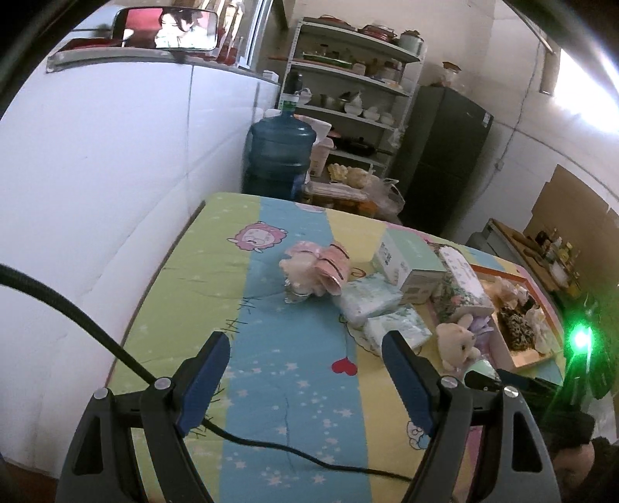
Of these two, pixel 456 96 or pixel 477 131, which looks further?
pixel 477 131

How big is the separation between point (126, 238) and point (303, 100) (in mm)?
1820

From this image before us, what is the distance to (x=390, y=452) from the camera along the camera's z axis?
0.164 metres

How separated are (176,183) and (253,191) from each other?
0.677 m

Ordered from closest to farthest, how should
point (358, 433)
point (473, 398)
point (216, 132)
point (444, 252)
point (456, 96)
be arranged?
point (473, 398) < point (358, 433) < point (444, 252) < point (216, 132) < point (456, 96)

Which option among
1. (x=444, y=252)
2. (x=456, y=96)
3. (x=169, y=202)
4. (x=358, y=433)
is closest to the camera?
(x=358, y=433)

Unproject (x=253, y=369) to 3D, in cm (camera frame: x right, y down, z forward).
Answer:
(-5.1, 9.4, 20.8)

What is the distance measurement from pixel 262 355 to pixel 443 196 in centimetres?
215.0

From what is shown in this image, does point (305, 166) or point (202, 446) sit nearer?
point (202, 446)

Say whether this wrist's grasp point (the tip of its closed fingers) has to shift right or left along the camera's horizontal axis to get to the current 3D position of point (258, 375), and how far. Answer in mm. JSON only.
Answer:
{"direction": "left", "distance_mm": 45}

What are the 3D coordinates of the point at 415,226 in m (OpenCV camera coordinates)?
(1.003, -0.406, 2.015)

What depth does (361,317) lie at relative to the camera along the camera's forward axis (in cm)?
25.3

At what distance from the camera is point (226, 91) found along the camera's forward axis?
39.8cm

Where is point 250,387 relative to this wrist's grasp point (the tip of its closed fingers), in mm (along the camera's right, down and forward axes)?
(-51, 72, 63)

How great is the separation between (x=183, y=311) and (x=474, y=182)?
96.69 inches

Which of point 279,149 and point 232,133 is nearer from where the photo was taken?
point 232,133

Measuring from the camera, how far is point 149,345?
19.5 cm

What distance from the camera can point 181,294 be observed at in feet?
0.825

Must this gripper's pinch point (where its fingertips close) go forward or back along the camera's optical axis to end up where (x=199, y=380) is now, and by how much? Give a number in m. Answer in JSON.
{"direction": "back", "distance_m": 0.054}

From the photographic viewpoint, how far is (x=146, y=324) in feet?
0.694

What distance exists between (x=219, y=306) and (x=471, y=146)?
2178 millimetres

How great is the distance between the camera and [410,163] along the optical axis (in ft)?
5.721

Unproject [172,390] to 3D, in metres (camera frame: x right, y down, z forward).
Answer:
(-0.048, 0.042, 0.066)

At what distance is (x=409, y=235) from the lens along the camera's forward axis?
32.3cm

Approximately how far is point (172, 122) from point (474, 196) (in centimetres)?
238.0

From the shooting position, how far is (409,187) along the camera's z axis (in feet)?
5.819

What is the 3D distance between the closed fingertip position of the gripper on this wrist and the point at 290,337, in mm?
119
